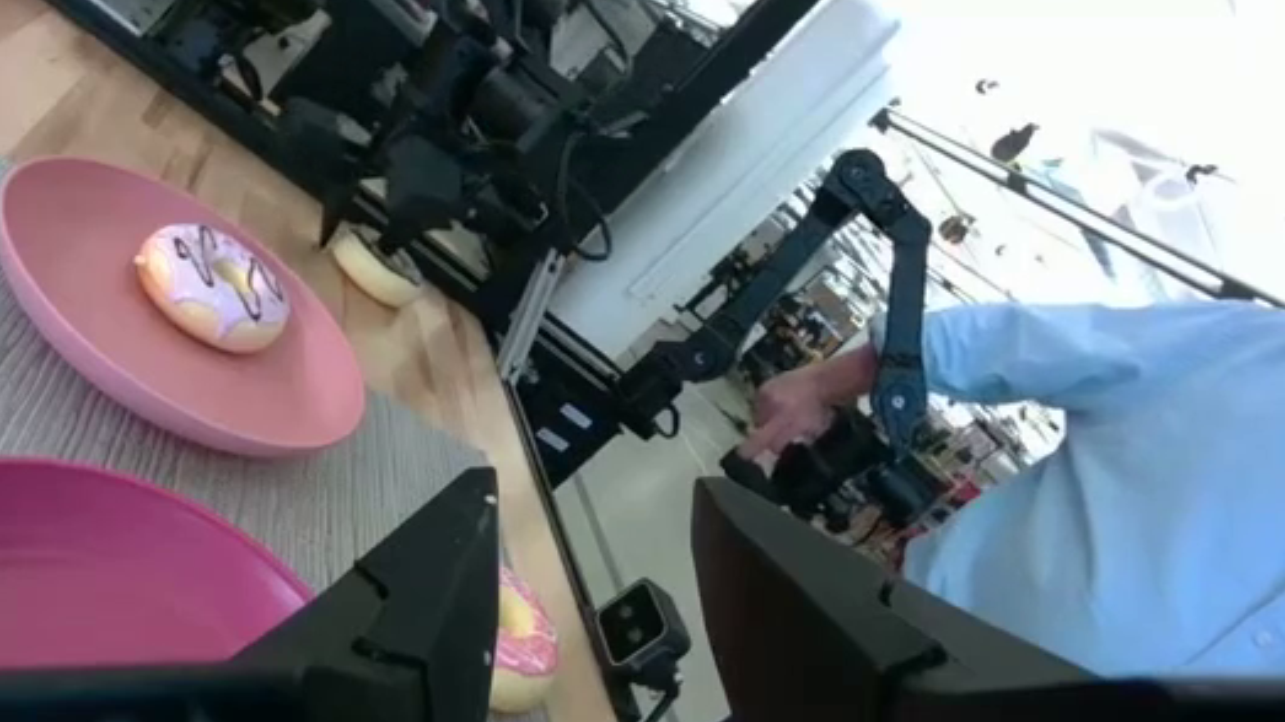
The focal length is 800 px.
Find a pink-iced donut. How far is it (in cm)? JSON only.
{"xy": [214, 288], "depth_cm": 37.7}
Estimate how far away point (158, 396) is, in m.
0.299
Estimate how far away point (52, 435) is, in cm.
28.3
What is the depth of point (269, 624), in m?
0.275
